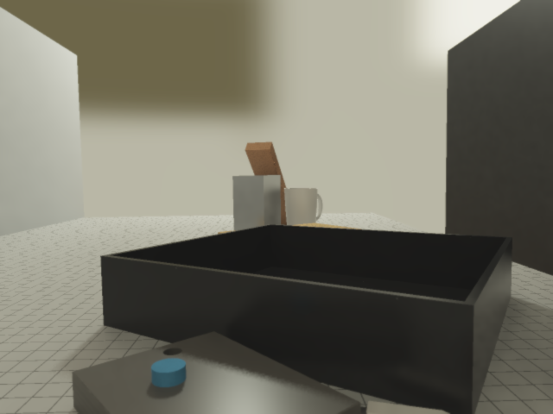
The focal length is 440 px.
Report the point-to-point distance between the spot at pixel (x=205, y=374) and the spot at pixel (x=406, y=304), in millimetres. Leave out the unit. 108
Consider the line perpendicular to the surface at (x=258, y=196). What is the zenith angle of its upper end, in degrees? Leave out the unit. 90
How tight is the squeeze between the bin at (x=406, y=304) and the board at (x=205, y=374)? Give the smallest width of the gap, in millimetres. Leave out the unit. 6
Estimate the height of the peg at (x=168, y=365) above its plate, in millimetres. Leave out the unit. 7
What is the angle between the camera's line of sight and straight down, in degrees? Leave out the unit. 86
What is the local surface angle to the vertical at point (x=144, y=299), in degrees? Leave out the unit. 0
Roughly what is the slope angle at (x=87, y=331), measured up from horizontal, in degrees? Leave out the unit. 0
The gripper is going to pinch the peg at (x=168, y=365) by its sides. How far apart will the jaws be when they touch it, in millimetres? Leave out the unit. 17
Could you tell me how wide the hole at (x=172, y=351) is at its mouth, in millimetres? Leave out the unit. 11
